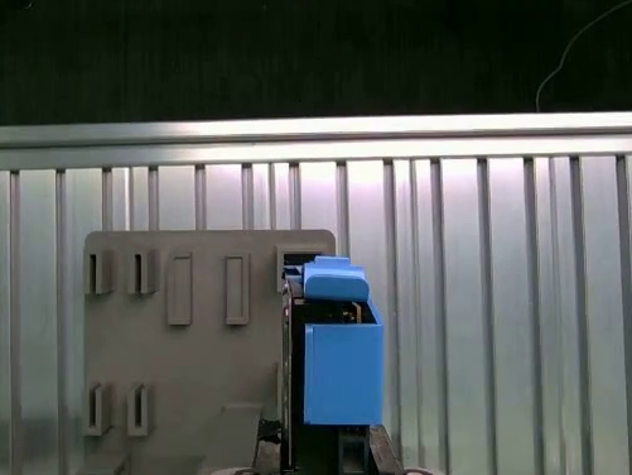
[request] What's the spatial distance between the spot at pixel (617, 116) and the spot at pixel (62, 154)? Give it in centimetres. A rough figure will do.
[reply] around 47cm
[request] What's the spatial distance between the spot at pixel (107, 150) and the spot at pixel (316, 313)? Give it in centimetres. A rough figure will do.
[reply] around 34cm
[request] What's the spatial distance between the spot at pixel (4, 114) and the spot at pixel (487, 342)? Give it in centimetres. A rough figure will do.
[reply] around 126cm
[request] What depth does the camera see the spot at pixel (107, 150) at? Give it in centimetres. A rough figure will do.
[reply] around 41cm
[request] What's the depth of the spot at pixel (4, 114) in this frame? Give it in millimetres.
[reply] around 1192mm
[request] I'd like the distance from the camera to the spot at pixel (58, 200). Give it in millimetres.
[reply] around 408mm
